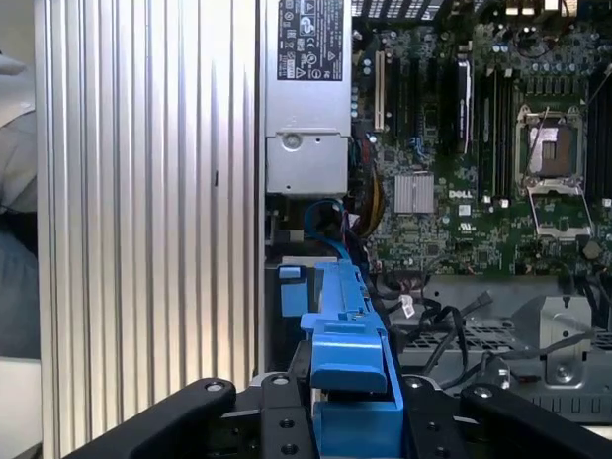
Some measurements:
- pixel column 145, row 34 depth (from camera) (cm): 47.0
- pixel column 360, row 421 camera depth (cm): 10.1
- viewer distance to pixel column 530, row 253 (cm): 44.2
- pixel column 198, row 361 depth (from camera) (cm): 48.2
- distance camera to pixel column 406, row 169 (cm): 44.1
- pixel column 200, row 271 depth from viewpoint (cm): 48.1
